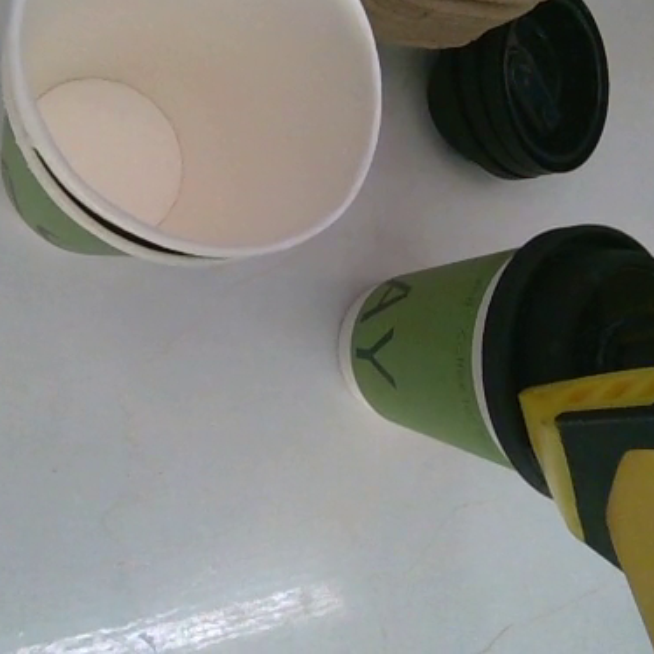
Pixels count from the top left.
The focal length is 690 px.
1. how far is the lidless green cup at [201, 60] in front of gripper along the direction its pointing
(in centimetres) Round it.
15 centimetres
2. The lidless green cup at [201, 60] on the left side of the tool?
yes
